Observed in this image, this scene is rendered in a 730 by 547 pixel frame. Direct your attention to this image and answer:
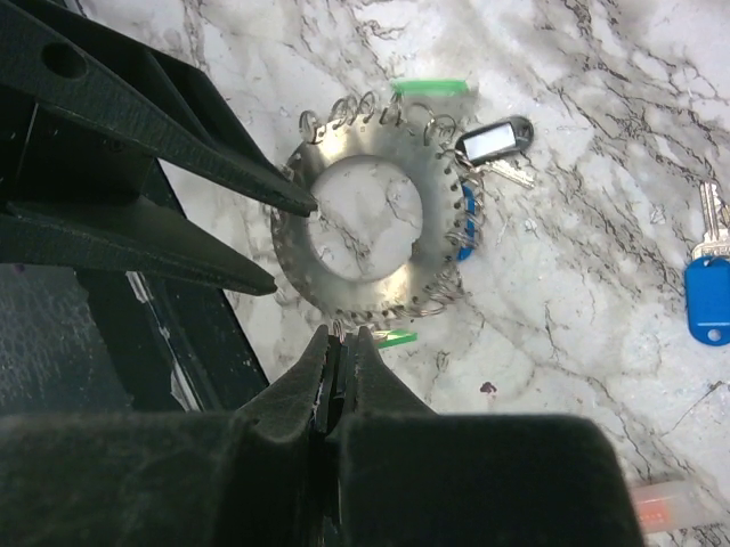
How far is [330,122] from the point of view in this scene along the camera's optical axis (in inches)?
12.49

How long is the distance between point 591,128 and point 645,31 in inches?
2.36

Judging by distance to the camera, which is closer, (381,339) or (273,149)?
(381,339)

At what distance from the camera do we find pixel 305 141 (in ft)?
1.060

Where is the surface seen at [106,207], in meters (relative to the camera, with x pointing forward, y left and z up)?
(0.157, 0.093, 0.024)

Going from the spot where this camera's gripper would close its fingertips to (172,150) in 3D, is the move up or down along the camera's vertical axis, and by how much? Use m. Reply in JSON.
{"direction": "up", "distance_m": 0.056}

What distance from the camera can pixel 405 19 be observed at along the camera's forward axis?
11.83 inches

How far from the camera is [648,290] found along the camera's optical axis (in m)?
0.252

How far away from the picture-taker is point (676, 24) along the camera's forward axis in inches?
9.78

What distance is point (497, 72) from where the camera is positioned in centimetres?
28.0

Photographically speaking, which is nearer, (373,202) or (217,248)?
(217,248)

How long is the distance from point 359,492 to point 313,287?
0.287 metres

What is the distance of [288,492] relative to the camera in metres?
0.052

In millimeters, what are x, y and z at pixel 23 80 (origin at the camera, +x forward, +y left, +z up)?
(111, 87, 49)

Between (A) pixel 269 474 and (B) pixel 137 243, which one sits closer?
(A) pixel 269 474

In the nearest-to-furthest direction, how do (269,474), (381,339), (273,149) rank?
1. (269,474)
2. (381,339)
3. (273,149)

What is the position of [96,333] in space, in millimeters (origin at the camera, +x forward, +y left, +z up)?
(389, 239, -50)

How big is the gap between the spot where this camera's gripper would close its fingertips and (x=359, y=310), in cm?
15.5

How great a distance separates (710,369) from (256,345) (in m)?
0.288

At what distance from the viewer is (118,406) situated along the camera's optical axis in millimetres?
379

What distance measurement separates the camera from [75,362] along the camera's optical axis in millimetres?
397

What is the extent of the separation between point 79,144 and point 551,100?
0.249 m

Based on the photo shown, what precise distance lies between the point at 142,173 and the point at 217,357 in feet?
0.646

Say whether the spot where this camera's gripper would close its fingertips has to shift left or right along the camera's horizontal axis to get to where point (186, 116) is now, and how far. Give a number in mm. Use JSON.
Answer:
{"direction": "left", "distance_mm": 53}

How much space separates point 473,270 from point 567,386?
0.292ft

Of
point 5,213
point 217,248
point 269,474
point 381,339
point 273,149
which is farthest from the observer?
point 273,149

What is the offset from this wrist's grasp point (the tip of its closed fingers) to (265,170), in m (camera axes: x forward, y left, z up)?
(-0.001, 0.028, 0.055)
